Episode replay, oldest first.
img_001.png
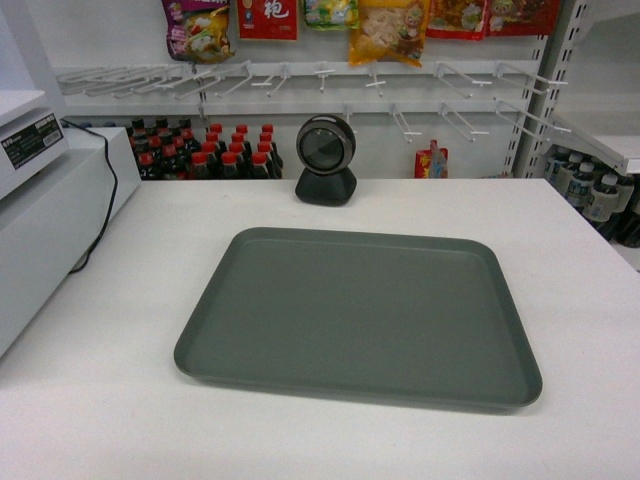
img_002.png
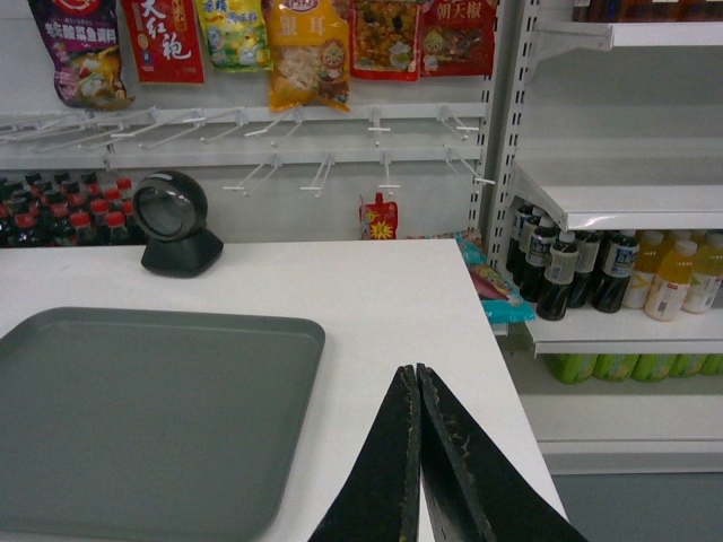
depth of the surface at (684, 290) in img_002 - 951 mm
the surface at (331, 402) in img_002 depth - 419 mm
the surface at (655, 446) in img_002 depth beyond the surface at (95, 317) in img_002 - 536 mm
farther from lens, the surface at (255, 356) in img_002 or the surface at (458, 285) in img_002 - the surface at (458, 285) in img_002
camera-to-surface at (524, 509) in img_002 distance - 63 mm
